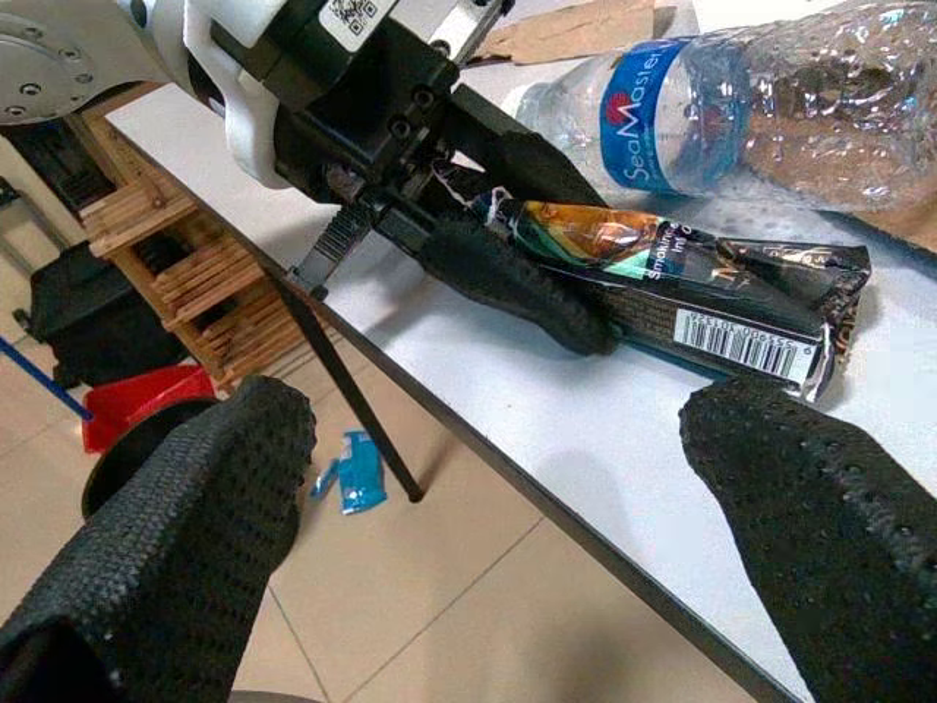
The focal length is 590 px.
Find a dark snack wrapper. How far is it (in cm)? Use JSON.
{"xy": [737, 306], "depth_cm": 14.6}
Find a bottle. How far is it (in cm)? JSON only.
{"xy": [811, 110], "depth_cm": 15.2}
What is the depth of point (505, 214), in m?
0.17
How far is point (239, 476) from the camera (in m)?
0.07
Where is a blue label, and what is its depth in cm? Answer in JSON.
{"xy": [630, 103], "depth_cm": 18.1}
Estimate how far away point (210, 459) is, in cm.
7.0
